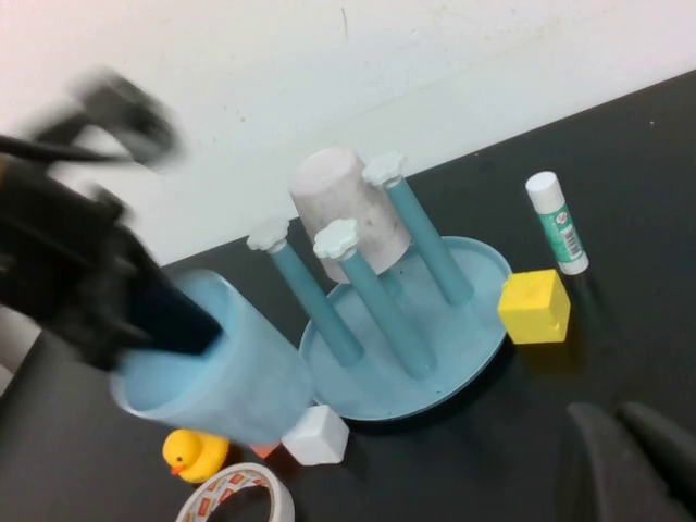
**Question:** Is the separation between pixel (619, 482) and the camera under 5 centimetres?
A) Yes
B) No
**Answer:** B) No

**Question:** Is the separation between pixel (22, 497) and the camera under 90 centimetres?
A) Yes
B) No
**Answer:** A) Yes

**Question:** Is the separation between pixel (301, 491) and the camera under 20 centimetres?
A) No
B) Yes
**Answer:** A) No

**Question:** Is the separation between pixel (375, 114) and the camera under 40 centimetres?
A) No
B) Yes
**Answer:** A) No

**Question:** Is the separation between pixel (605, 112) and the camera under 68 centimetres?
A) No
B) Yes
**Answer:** B) Yes

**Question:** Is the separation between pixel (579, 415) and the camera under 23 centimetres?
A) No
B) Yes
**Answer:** B) Yes

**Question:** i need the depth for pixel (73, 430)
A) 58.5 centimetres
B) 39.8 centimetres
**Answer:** A) 58.5 centimetres

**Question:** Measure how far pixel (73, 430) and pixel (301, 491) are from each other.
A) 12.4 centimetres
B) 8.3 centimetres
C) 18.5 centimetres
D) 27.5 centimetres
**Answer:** D) 27.5 centimetres

